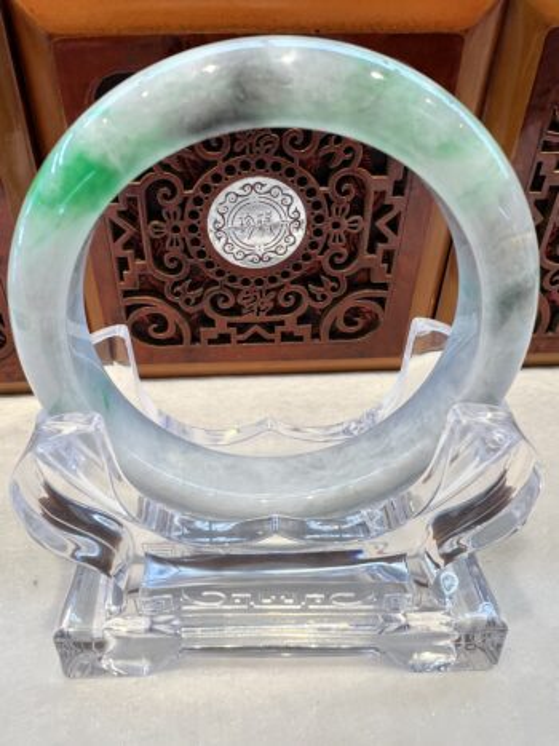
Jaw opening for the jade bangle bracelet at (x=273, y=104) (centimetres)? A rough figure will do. Roughly 7 centimetres
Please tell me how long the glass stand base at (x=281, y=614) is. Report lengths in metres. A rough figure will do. Roughly 0.06 metres
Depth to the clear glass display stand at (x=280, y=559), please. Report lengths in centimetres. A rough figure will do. Roughly 18 centimetres
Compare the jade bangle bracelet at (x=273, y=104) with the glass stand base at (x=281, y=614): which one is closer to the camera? The jade bangle bracelet
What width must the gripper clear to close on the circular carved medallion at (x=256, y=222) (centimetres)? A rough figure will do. Roughly 2 centimetres
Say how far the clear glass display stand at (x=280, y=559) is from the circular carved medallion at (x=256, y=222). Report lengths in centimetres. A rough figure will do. Roughly 7 centimetres
